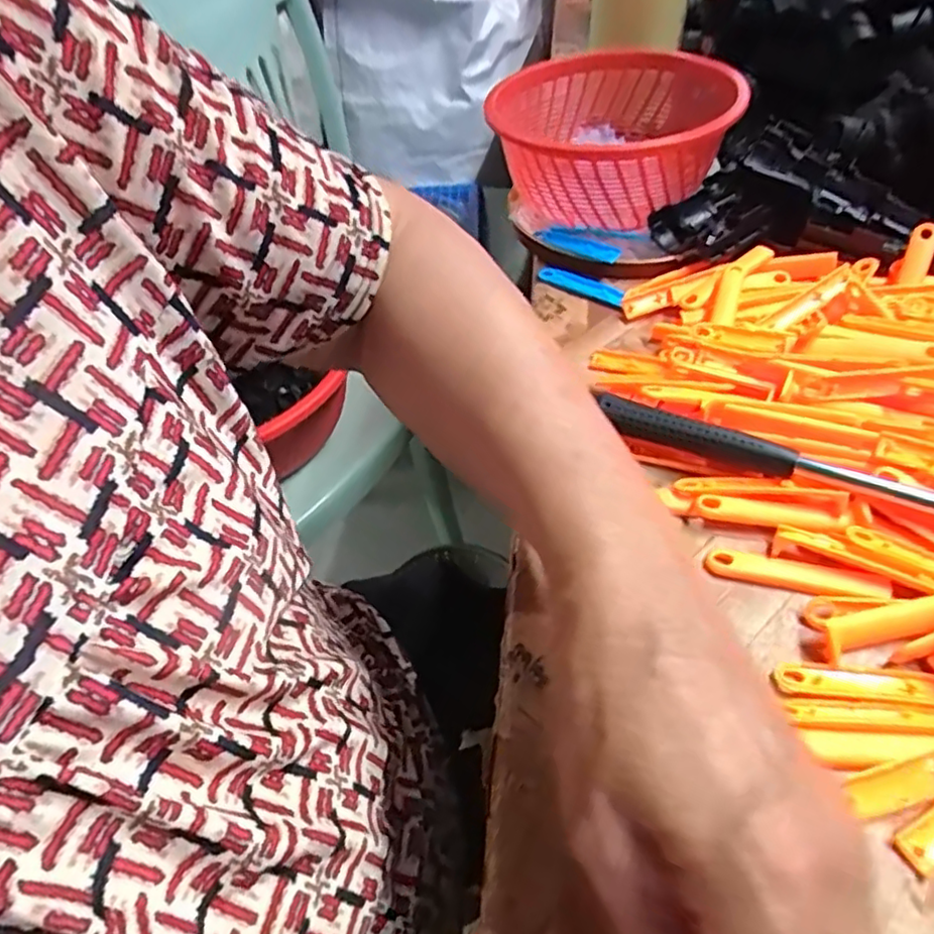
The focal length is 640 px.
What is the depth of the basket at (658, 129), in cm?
48.7
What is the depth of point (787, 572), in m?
0.29
